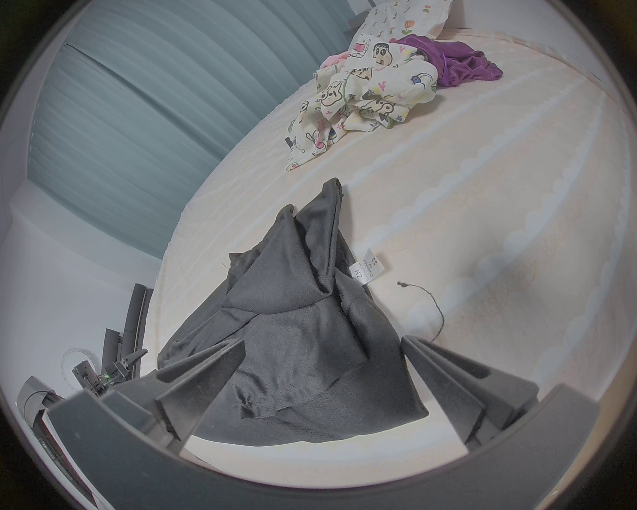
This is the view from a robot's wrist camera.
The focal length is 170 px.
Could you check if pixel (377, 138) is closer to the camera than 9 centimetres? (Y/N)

N

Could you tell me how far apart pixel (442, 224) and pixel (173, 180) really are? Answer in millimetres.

My estimate is 1961 millimetres.

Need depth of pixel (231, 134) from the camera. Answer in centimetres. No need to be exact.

Roughly 113 centimetres.

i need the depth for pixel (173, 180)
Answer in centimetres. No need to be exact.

It's about 124 centimetres away.

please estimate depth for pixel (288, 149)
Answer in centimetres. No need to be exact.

Looks like 35 centimetres.

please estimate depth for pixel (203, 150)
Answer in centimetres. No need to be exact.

Around 115 centimetres.

